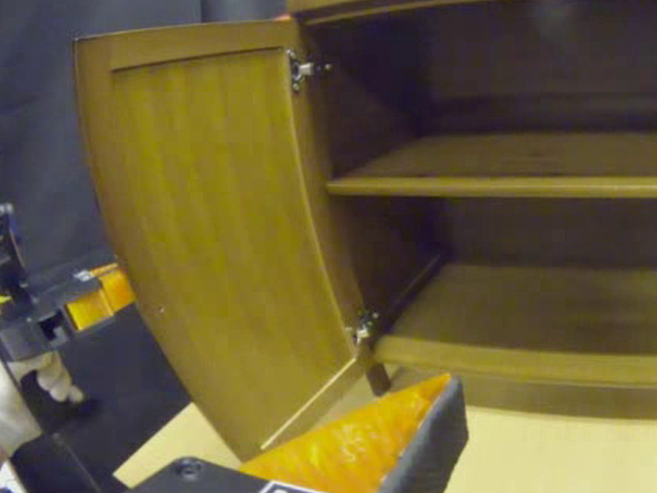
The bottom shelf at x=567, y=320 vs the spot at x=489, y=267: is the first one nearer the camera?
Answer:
yep
